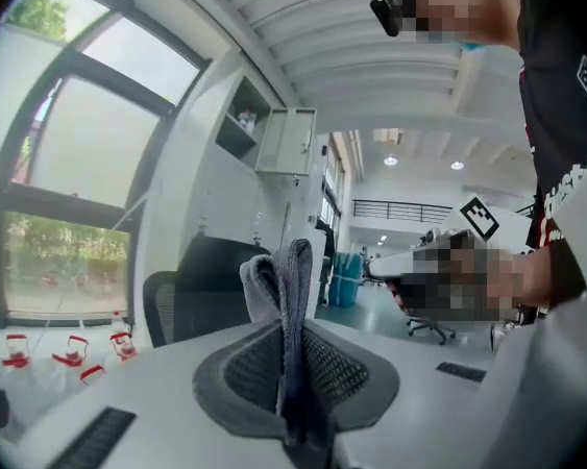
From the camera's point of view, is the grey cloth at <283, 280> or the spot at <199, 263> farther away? spot at <199, 263>
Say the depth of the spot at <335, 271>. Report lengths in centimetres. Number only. 263.4
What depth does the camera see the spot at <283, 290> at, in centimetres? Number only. 9.8
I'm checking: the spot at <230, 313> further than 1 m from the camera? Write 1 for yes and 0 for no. 0
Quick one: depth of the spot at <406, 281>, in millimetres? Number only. 156
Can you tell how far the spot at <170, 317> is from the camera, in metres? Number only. 0.353
